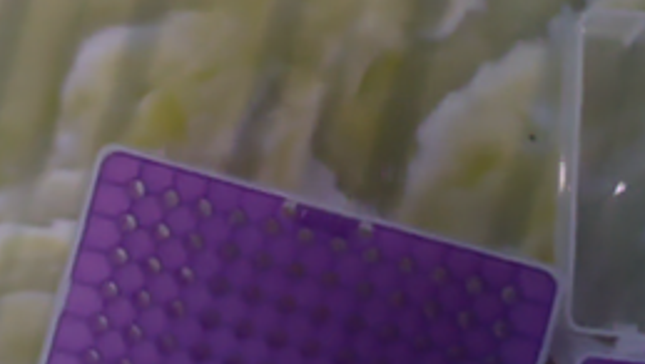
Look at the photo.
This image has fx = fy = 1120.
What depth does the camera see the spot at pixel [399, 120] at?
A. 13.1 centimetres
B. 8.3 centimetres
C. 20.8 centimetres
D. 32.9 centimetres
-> D
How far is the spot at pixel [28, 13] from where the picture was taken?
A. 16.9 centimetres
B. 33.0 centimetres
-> B
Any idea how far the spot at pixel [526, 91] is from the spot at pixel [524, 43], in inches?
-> 0.5 inches
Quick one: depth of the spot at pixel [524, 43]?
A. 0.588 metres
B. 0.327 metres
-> B
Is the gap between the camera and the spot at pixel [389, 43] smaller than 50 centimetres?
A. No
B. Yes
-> B
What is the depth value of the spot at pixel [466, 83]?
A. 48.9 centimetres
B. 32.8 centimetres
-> B
